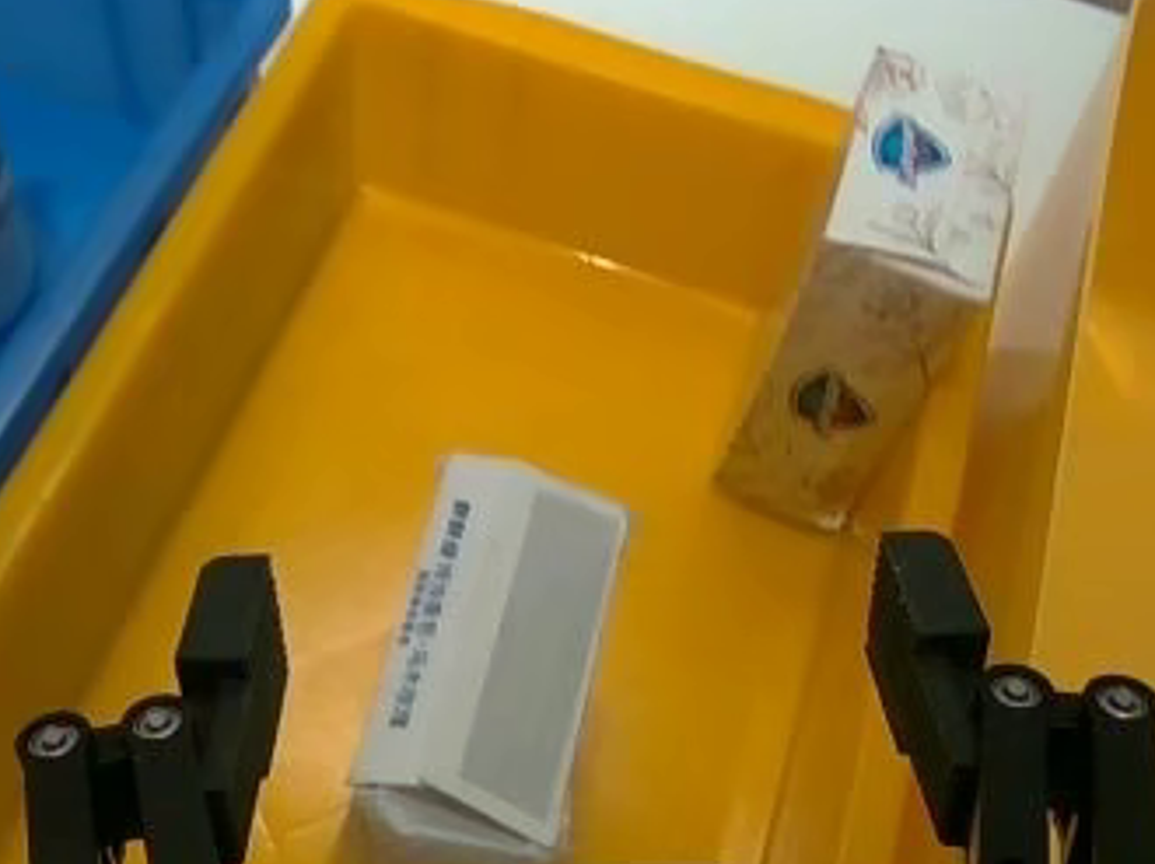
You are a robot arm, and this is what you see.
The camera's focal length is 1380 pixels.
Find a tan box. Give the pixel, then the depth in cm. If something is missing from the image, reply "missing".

<841, 358>, 29.0cm

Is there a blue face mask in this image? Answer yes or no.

no

